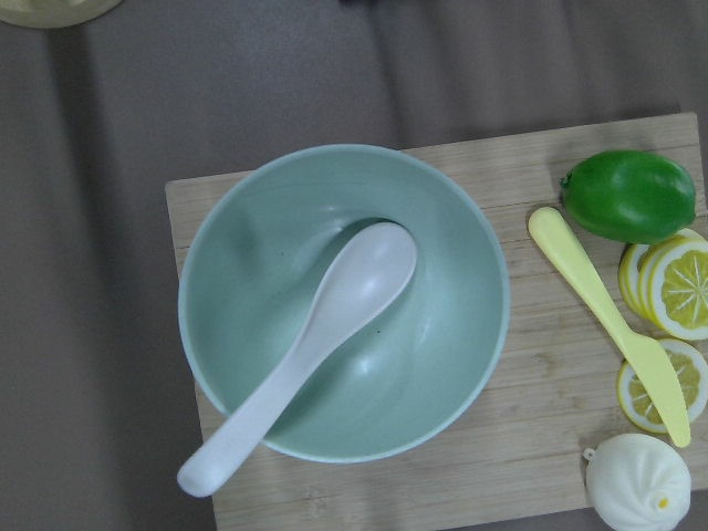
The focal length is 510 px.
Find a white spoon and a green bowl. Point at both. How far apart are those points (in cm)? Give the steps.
White spoon: at (372, 270), depth ≈ 24.6 cm
Green bowl: at (396, 384), depth ≈ 25.4 cm
Gap across the image ≈ 5.8 cm
Depth gap = 25.4 − 24.6 = 0.8 cm
Total distance = √(gap across the image² + depth gap²) = √(5.8² + 0.8²) = 5.9 cm
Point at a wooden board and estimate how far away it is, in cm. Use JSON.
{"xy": [507, 461], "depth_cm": 32.2}
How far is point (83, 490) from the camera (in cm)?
32.7
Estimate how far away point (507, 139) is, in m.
0.31
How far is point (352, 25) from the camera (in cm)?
32.2
